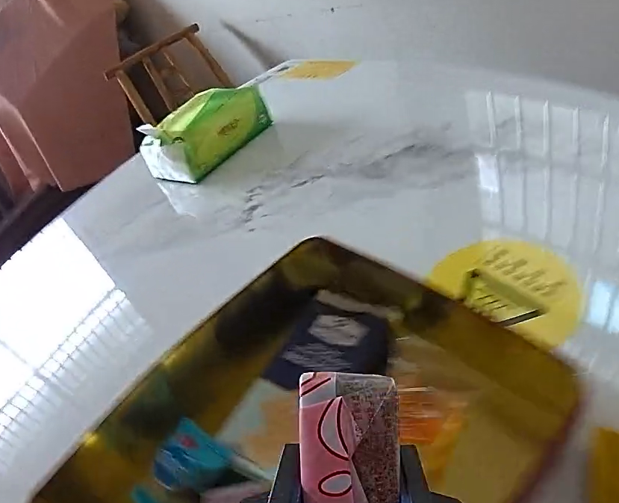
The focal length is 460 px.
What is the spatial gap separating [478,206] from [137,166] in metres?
0.499

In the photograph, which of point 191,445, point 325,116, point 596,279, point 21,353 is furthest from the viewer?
point 325,116

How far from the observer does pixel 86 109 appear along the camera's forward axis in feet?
6.444

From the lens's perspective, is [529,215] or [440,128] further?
[440,128]

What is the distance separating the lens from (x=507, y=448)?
0.187 m

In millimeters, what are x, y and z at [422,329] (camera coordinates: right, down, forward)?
(61, 41, 239)

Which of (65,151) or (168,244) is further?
(65,151)

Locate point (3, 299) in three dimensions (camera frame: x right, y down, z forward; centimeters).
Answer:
(-40.6, 4.1, 50.9)

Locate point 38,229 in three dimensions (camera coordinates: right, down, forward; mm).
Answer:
(-1414, -176, 2114)

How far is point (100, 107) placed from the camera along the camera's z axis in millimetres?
2005

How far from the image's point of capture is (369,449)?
9.2 cm

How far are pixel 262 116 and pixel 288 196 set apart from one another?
177mm

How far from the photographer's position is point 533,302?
0.816ft

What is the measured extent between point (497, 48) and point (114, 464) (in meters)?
1.150

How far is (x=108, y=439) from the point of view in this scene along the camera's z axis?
0.219 metres

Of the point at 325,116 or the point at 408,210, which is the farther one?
the point at 325,116

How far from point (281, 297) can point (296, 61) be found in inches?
24.91

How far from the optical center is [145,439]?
0.235m

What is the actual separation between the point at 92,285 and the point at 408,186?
1.047 ft

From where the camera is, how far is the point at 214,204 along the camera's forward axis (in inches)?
18.12

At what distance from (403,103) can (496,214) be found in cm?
23.9

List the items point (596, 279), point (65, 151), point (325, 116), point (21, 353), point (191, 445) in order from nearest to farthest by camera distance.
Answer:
point (191, 445)
point (596, 279)
point (21, 353)
point (325, 116)
point (65, 151)

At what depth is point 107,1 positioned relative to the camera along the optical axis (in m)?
1.864
